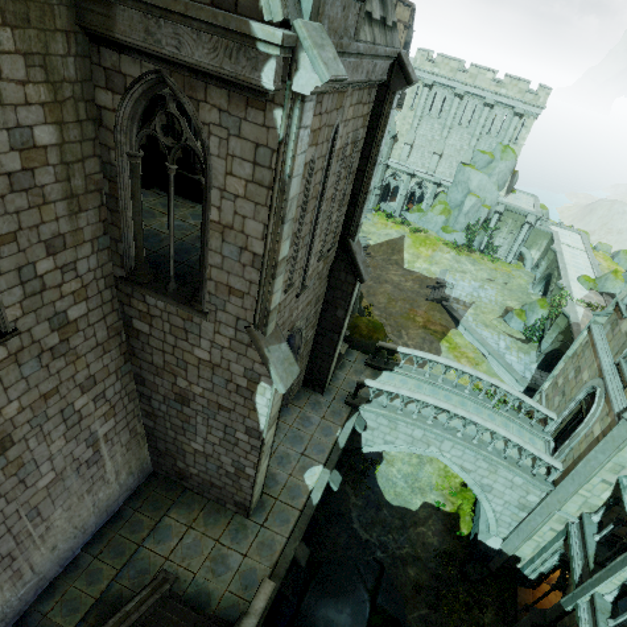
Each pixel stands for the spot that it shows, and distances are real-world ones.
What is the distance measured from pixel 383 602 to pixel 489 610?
4.88 meters

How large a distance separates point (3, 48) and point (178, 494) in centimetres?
1191

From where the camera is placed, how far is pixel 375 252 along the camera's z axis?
4530 cm

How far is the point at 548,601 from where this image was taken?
1817 cm

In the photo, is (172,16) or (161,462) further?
(161,462)

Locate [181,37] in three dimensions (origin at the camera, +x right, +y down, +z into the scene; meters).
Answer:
(-1.98, -4.17, 6.95)

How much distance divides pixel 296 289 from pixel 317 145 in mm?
4131

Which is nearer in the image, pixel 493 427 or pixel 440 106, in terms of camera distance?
pixel 493 427

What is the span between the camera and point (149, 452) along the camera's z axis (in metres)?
13.7

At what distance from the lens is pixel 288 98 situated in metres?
6.98

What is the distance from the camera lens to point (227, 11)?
22.0 ft

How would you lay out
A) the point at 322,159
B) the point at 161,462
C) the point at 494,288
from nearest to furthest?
the point at 322,159 < the point at 161,462 < the point at 494,288

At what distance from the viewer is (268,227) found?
817 centimetres

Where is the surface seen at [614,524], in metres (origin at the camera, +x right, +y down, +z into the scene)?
(11.02, 7.72, 14.24)

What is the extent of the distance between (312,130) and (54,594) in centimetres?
1303

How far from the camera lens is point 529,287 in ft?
148

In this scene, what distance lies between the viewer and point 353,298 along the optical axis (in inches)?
639

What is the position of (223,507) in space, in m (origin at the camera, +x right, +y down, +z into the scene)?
(-2.91, 6.38, 13.51)

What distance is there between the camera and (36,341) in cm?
889

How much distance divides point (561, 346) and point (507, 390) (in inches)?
535

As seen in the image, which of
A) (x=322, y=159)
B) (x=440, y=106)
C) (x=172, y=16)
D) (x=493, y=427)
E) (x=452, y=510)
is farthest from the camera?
(x=440, y=106)

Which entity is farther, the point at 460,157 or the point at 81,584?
the point at 460,157

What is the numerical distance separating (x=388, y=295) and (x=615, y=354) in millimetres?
23782
